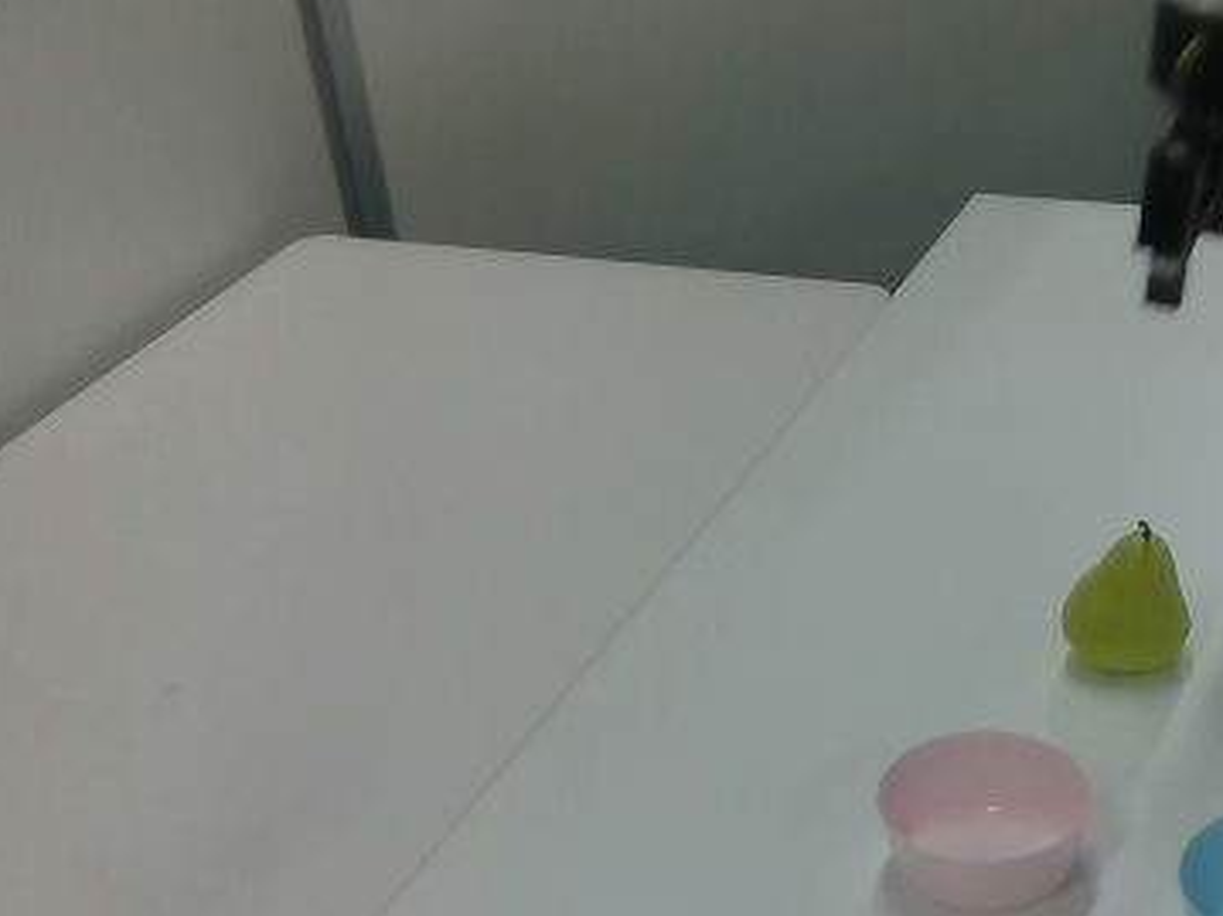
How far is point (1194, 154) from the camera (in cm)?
109.3
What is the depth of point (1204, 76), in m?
1.093
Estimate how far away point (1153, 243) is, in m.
1.125
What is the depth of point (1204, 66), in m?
1.089
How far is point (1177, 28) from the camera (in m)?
1.087
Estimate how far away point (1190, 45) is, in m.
1.086
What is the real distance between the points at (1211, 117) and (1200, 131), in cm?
0.9
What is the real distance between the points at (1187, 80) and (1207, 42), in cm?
2.3
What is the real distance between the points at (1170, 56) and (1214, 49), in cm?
2.7
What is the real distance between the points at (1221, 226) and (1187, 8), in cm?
16.7
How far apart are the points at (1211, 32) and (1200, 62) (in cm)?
1.9
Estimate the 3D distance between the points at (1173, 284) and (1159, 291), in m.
0.011
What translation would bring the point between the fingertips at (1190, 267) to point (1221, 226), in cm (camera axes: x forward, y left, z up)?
2.4, -2.2, 3.0
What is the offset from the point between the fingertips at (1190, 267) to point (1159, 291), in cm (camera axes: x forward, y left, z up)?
-4.4, 2.4, -2.4
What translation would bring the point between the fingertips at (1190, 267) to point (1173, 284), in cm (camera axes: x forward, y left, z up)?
-5.2, 1.8, -2.2
